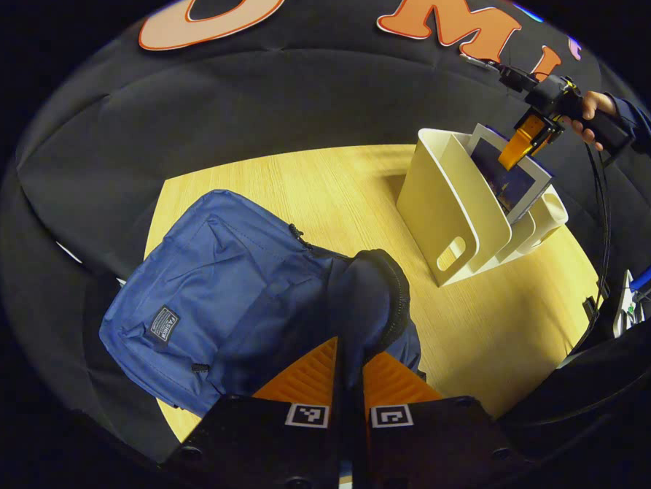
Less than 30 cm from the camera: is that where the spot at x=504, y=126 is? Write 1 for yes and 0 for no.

0

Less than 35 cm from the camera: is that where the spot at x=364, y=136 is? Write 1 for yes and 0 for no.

0

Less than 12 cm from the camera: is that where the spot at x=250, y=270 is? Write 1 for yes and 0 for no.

0

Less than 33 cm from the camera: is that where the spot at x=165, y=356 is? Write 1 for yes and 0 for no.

1

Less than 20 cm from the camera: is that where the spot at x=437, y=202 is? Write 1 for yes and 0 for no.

0

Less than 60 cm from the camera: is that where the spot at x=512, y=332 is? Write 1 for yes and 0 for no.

1

